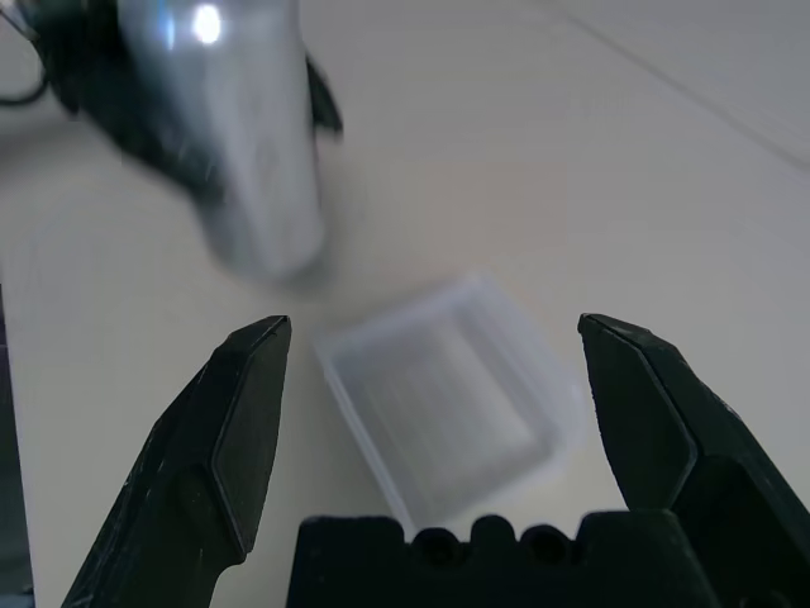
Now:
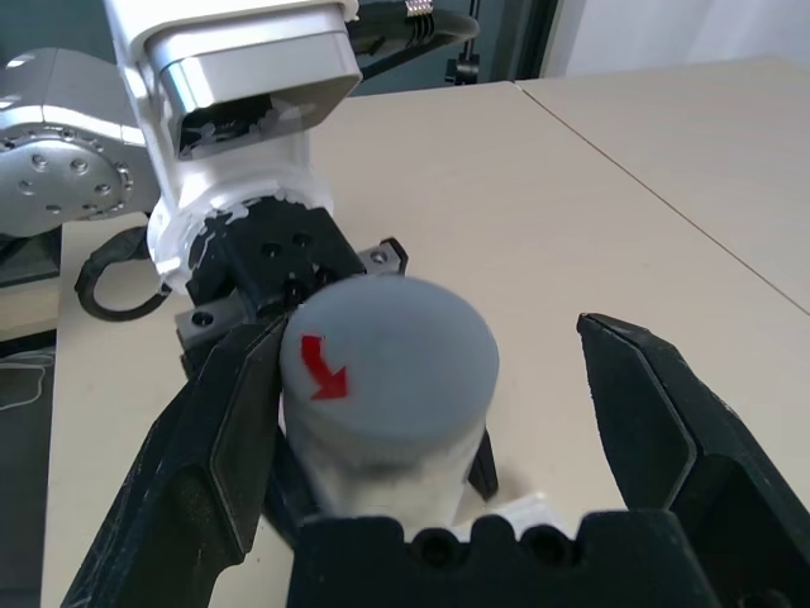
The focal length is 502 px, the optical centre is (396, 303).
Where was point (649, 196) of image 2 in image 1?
[578, 36]
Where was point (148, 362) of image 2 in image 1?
[79, 220]
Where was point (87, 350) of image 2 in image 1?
[20, 216]
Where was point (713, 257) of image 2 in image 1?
[636, 82]
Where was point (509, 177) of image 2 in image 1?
[436, 33]
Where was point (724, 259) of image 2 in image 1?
[647, 82]
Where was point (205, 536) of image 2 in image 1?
on the gripper
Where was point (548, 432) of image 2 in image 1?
[461, 238]
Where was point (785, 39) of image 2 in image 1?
out of view
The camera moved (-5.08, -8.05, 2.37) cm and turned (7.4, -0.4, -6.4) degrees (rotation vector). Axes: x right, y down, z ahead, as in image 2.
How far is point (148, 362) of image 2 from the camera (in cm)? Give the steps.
Match in image 1: (79, 220)
Lens distortion: small
Corrected for the turn = (79, 220) rotated by (-7.4, 0.4, 6.4) degrees = (97, 252)
Shift in y = 252 - 362 = -110 px
Pixels from centre = 252 - 303 = -51 px
Depth = (focal length × move down - pixels from centre × move ahead) / shift = (502 × (-8.05) - (-51) × 2.37) / (-110) = (-4041.1 - (-120.87)) / (-110) = -3920.23 / (-110) = 35.6 cm
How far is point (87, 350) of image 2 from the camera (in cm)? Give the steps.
Match in image 1: (20, 216)
Lens distortion: small
Corrected for the turn = (20, 216) rotated by (-7.4, 0.4, 6.4) degrees = (41, 242)
Shift in y = 242 - 350 = -108 px
Pixels from centre = 242 - 303 = -61 px
Depth = (focal length × move down - pixels from centre × move ahead) / shift = (502 × (-8.05) - (-61) × 2.37) / (-108) = (-4041.1 - (-144.57)) / (-108) = -3896.53 / (-108) = 36.1 cm
